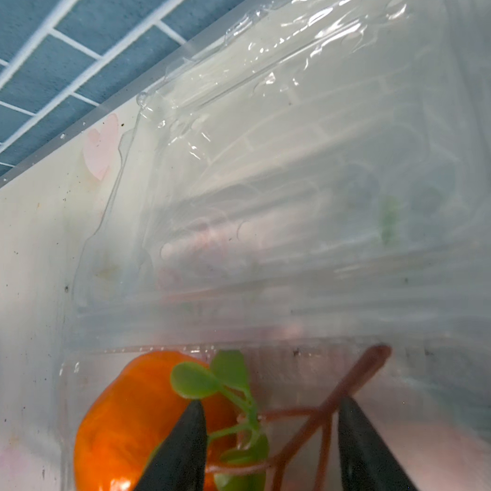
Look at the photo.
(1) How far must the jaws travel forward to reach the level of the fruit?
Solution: 1.3 cm
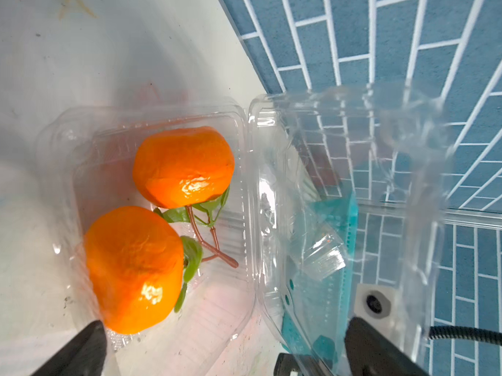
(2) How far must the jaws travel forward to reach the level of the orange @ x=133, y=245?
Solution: 3.0 cm
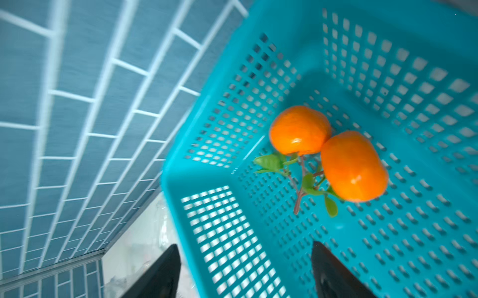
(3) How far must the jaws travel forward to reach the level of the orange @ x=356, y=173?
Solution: 5.0 cm
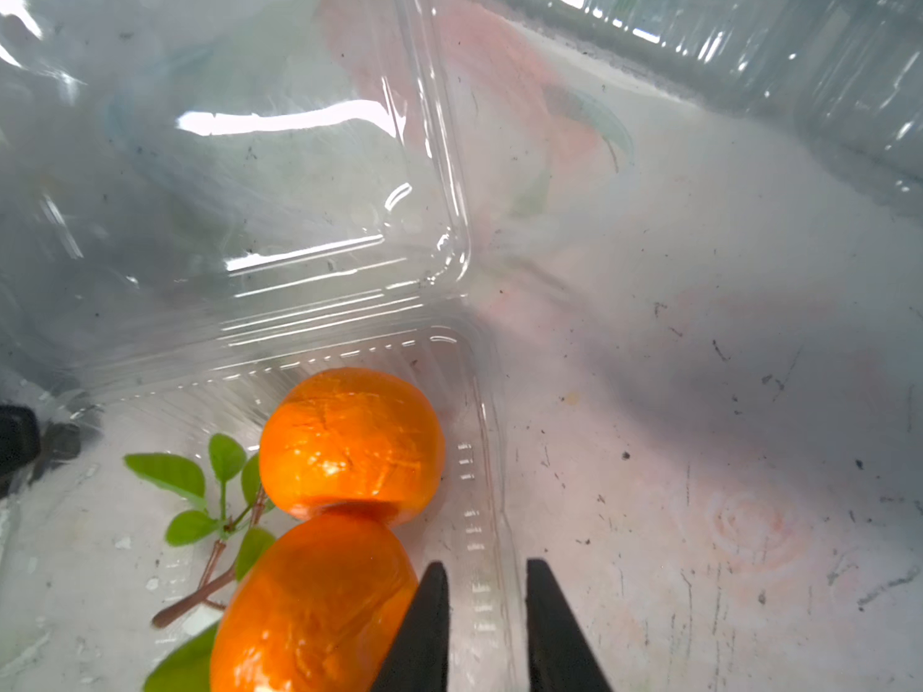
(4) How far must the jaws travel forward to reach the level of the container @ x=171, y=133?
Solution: 18.2 cm
